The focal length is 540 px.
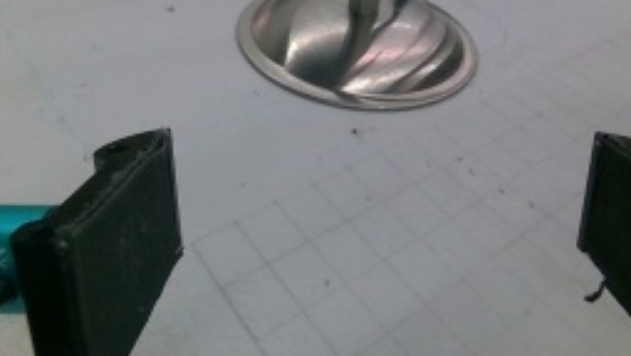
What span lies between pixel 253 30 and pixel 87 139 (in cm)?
12.0

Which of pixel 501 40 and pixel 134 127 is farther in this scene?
pixel 501 40

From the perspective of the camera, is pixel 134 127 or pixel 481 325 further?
pixel 134 127

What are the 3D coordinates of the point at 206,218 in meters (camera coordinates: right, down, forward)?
(-0.044, 0.016, 0.220)

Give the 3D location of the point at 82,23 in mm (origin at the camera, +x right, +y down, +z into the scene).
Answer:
(-138, -92, 312)

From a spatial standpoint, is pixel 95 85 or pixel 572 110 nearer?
pixel 95 85

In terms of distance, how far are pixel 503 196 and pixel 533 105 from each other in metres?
0.081

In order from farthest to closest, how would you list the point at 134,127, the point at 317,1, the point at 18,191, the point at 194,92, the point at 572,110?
the point at 317,1, the point at 572,110, the point at 194,92, the point at 134,127, the point at 18,191

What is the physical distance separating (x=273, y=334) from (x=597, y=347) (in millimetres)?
116

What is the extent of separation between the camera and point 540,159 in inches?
10.40

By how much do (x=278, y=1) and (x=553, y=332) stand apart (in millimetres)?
249

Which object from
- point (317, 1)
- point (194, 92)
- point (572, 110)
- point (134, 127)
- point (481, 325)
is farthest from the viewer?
point (317, 1)

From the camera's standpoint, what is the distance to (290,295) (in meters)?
0.199

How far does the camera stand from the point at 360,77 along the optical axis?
292 millimetres

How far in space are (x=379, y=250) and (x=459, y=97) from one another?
120mm

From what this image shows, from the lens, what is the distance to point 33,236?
0.221ft

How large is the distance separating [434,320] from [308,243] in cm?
5.6

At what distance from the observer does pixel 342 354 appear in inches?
7.28

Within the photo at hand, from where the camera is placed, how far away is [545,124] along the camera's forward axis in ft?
0.931

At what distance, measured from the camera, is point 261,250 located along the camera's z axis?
0.694ft

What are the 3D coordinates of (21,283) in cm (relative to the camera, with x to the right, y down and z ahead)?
(-3.7, 1.3, 6.9)

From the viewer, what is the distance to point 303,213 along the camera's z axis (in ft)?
0.741

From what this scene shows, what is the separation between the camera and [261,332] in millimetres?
188
